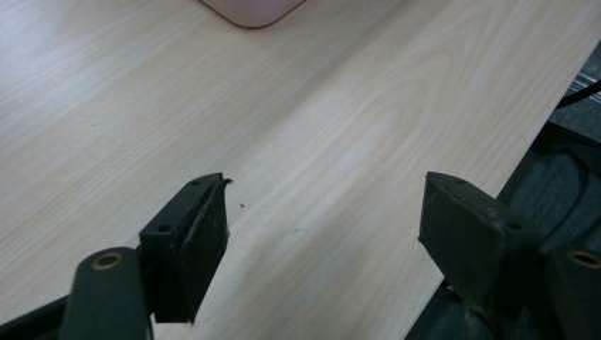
Which one is closer up, the spot at pixel (251, 269) or the spot at pixel (187, 312)? -> It looks like the spot at pixel (187, 312) is nearer.
Please determine whether the spot at pixel (329, 293) is closer to the camera than the spot at pixel (309, 152). -> Yes.
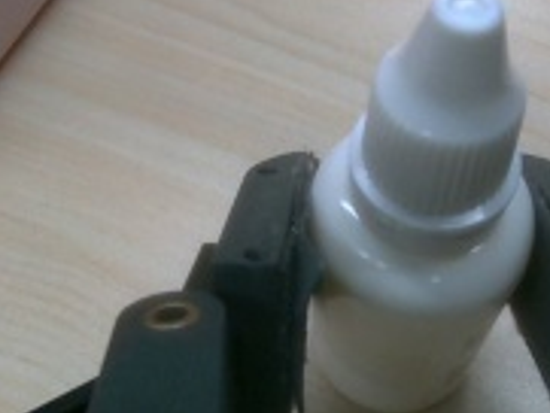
Which one is closer up, the spot at pixel (426, 347) or the spot at pixel (360, 1)? -> It looks like the spot at pixel (426, 347) is nearer.
Please determine whether the spot at pixel (429, 375) is closer to the camera than the spot at pixel (542, 126). -> Yes.
